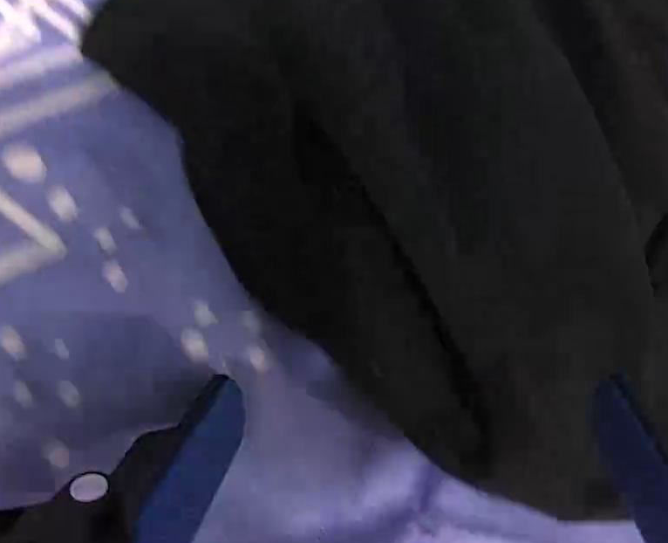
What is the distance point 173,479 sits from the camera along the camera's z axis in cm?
8.4

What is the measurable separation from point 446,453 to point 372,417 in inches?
0.96

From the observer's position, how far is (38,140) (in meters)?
0.11

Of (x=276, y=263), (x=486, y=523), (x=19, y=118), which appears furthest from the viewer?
(x=486, y=523)

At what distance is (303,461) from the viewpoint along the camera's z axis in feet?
0.45

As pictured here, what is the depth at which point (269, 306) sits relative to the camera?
139mm

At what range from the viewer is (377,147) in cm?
14.3

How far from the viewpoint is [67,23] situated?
0.378 feet

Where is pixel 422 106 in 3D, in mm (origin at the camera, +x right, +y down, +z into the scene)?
(25, -48, 151)

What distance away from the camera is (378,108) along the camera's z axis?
0.467 ft

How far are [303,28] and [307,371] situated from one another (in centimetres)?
9.4

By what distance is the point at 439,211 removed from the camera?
14.8cm

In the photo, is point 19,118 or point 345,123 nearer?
point 19,118

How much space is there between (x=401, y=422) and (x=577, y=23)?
0.18 metres

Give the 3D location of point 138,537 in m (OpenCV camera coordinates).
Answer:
(-0.031, 0.040, 0.070)

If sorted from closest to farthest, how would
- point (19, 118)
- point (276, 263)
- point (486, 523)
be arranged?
point (19, 118) < point (276, 263) < point (486, 523)

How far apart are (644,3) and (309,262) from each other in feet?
0.82

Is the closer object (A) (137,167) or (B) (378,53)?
(A) (137,167)

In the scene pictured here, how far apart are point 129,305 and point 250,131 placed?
0.172ft

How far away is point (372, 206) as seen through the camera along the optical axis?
5.75 inches

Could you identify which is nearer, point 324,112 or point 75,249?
point 75,249

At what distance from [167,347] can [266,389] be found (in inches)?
1.13

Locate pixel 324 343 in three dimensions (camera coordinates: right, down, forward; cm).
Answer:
(-0.3, 1.9, 14.2)
